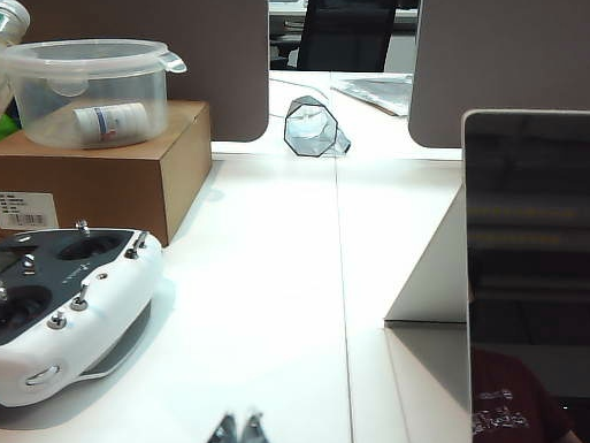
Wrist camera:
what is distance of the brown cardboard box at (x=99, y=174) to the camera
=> 48.7 cm
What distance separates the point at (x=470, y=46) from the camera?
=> 68.8 cm
